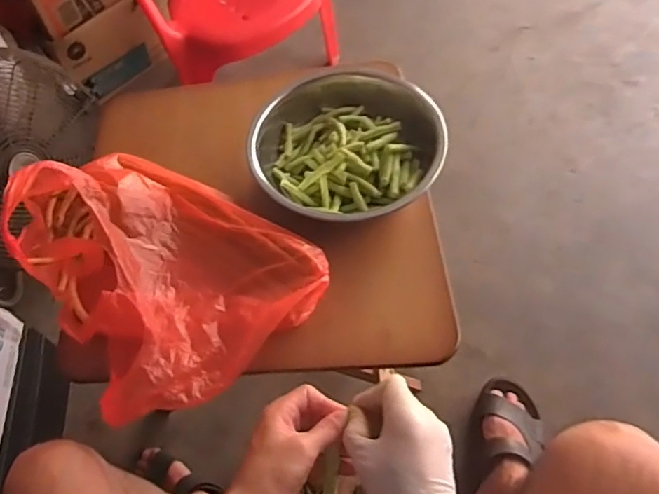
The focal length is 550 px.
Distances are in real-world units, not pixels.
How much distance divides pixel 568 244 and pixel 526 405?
1.281ft

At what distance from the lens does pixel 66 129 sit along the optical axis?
1118mm

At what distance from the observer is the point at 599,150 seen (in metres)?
1.41

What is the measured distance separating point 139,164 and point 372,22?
47.53 inches

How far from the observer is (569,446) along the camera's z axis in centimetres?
56.1

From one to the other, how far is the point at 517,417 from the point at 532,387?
152 millimetres

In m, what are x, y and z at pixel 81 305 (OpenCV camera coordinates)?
(-0.322, 0.076, 0.674)

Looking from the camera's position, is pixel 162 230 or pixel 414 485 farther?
pixel 162 230

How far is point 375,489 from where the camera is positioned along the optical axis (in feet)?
1.54

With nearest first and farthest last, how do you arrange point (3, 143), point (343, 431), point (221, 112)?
point (343, 431) < point (221, 112) < point (3, 143)

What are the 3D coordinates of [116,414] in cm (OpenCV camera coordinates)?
(-23.1, 18.0, 56.9)

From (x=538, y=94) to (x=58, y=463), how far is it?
138.8 cm

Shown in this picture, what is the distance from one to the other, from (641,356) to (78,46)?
1.45 m

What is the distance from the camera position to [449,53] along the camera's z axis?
1605mm

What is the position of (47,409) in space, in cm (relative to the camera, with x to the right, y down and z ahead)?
(-53.2, 30.7, 97.6)

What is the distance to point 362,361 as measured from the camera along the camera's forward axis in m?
0.65

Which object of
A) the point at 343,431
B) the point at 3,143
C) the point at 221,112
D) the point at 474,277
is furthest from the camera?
the point at 474,277

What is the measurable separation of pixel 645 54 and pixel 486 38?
1.244 feet

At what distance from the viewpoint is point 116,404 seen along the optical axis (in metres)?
0.57

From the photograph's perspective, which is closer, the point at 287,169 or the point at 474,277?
the point at 287,169

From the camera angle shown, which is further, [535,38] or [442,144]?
[535,38]

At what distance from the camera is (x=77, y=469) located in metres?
0.55

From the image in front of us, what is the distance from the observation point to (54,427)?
0.99 metres
